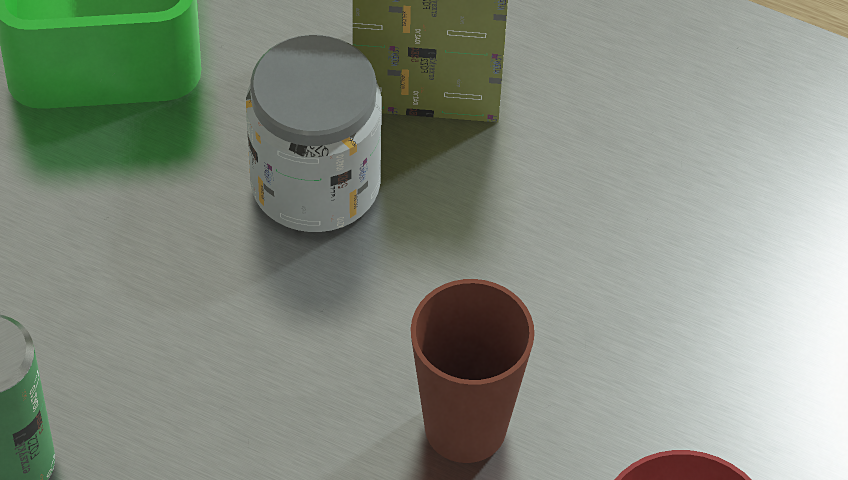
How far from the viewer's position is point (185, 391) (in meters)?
1.628

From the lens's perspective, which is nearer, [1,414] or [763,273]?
[1,414]

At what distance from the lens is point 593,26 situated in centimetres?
179.2

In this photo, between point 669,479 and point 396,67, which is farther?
point 396,67

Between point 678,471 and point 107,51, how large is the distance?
45.7 centimetres

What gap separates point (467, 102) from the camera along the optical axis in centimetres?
172.9

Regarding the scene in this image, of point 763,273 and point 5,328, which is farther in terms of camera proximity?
point 763,273

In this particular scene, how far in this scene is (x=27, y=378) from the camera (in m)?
1.487

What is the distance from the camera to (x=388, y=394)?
1.630m

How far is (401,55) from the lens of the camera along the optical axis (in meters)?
1.693

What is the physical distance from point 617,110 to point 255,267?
26.8 centimetres

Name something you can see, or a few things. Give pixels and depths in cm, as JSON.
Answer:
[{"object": "cup", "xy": [470, 348], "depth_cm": 159.2}]

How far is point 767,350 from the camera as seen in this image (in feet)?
5.424

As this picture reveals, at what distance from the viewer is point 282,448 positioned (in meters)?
1.607

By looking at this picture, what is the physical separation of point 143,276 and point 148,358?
6.1 cm

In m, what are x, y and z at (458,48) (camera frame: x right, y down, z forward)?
(0.022, -0.122, 1.682)

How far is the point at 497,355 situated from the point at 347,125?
6.61 inches

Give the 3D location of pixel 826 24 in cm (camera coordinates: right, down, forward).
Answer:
(39.6, -21.2, 260.0)
